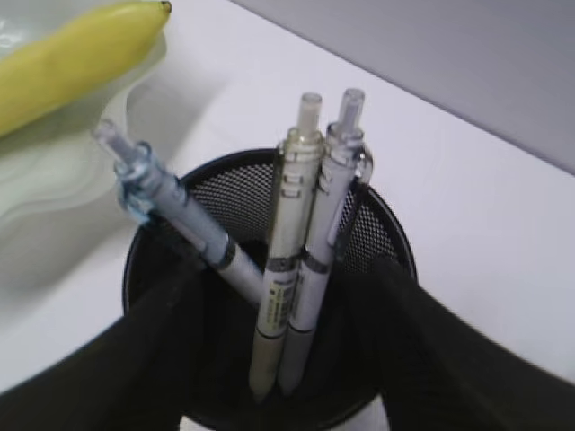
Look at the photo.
What distance is the point at (522, 73) from the camera at? Use millimeters. Reply in plain English.
The distance from the camera to the point at (522, 73) is 223 millimeters.

What depth does the camera see the point at (287, 166) at? Use millimeters. Reply in plain English.
Along the camera's viewing axis, the point at (287, 166) is 123 millimeters out.

What's the z-distance of the point at (519, 233) from the camera? Use millimeters. Reply in plain English.
The point at (519, 233) is at a depth of 238 millimeters.

Measure the straight-line distance from the point at (287, 166) to the point at (390, 174). Use millimeters. Reply in plain English.
Straight-line distance, the point at (287, 166) to the point at (390, 174): 134 millimeters.

What is the distance between the camera and the point at (296, 25)? Use millimeters. Reply in plain English.
The z-distance from the camera to the point at (296, 25) is 280 millimeters.

Quick check: how far is the point at (39, 139) from the point at (522, 73)? Use millimeters. Reply in plain English.
The estimated distance from the point at (522, 73) to the point at (39, 139) is 254 millimeters.

